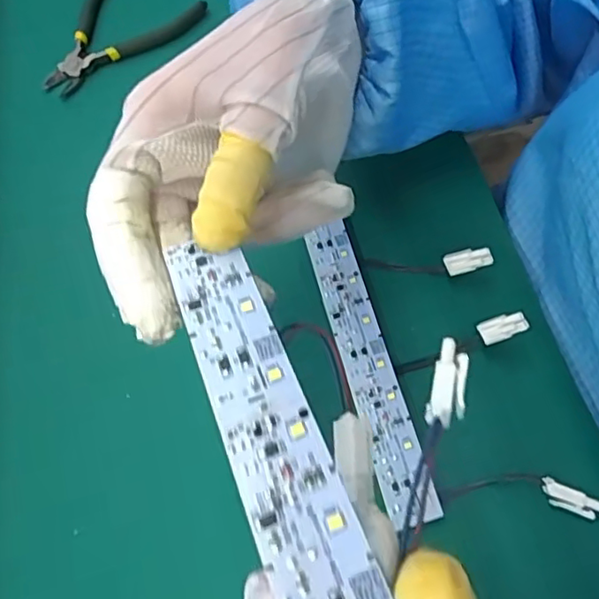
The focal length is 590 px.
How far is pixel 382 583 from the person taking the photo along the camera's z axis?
0.14 meters

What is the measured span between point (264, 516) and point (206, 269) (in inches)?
2.94

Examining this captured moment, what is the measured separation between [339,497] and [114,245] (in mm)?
100

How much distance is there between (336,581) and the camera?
0.14m

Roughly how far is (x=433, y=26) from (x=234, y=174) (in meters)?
0.12

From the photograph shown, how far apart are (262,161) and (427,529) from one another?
19.2 centimetres

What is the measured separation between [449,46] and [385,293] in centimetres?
14.1

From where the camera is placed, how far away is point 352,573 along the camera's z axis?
0.14 metres

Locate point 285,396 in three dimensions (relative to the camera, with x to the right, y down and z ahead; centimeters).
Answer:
(-0.3, 2.4, 16.6)

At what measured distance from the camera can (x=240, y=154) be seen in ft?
0.60

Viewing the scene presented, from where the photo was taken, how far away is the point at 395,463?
296 millimetres

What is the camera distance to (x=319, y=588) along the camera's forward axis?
0.14 m

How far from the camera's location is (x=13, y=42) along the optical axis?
2.372ft

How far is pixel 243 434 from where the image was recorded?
0.16 meters

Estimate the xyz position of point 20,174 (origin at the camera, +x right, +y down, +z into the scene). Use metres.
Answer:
(-0.399, -0.186, 0.845)

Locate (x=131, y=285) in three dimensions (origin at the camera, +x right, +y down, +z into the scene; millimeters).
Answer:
(-51, -6, 185)

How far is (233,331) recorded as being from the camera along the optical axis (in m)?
0.18
